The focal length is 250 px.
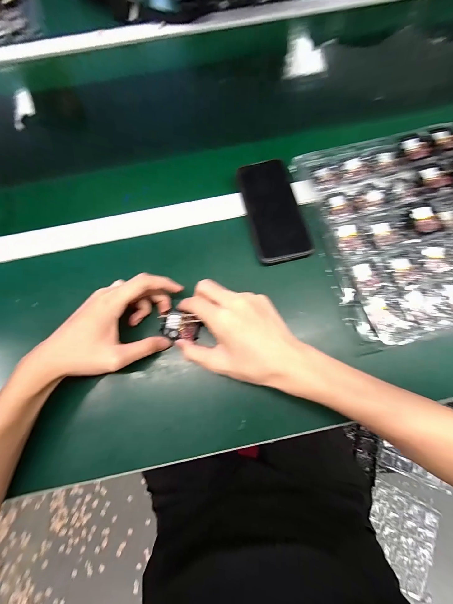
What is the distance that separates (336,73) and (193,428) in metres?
0.94

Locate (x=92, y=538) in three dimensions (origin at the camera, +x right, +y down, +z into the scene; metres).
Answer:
(-0.479, 0.846, 0.895)

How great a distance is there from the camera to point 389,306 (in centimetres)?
31.2

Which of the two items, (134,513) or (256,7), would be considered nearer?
(256,7)

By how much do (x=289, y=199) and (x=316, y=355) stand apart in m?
0.23

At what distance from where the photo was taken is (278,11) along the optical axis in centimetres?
55.0

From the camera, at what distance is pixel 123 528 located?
2.933ft

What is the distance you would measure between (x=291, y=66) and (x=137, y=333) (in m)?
0.83

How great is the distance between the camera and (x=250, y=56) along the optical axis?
2.232 ft

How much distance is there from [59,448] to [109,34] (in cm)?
73.7

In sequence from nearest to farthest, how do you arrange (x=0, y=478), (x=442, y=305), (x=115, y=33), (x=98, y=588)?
1. (x=0, y=478)
2. (x=442, y=305)
3. (x=115, y=33)
4. (x=98, y=588)

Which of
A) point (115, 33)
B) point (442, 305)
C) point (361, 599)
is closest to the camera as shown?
point (442, 305)

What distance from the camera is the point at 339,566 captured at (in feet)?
1.22

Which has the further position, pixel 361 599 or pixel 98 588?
pixel 98 588

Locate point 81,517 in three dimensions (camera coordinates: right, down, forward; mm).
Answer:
(-532, 792, 917)

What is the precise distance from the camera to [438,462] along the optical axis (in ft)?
0.75

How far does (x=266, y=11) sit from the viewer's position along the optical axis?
21.49 inches

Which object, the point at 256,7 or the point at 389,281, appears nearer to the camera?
the point at 389,281

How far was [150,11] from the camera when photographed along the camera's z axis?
1.642ft

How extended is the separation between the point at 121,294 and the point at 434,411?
0.33 meters

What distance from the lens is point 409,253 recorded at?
330mm

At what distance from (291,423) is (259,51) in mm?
896

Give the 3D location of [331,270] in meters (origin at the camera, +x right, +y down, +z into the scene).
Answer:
(0.143, -0.042, 0.340)
